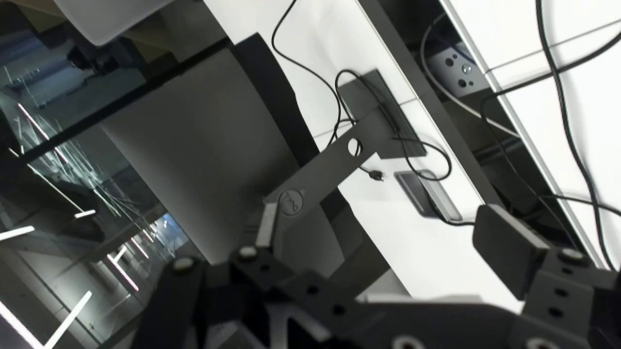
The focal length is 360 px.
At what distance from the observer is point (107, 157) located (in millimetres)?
4789

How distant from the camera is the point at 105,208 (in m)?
4.800

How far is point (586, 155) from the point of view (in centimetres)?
52.9

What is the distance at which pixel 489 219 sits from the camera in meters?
0.148

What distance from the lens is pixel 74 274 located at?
4649mm

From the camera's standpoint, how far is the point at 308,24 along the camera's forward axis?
855 mm

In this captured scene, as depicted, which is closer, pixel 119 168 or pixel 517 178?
pixel 517 178

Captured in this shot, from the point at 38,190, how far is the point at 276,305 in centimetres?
559.8

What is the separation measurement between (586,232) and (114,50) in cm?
533.9

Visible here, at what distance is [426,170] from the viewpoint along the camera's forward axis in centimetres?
85.1

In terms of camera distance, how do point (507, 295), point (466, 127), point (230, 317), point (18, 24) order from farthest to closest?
point (18, 24) > point (507, 295) > point (466, 127) > point (230, 317)

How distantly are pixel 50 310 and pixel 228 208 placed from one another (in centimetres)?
516.6

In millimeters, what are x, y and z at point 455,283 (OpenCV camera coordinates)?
(451, 339, 1107)

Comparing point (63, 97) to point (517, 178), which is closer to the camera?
point (517, 178)

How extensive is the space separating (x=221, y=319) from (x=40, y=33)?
5.628 m

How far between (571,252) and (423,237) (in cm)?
100.7

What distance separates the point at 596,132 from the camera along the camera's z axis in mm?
496

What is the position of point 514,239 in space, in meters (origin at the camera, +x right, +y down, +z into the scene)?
(0.076, 0.024, 0.132)

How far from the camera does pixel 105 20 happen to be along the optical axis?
145.7 cm

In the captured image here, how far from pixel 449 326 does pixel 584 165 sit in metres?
0.593

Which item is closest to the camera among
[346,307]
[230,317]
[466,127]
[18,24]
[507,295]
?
[346,307]

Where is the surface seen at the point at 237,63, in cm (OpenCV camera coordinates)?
(-14.2, -21.9, 70.1)
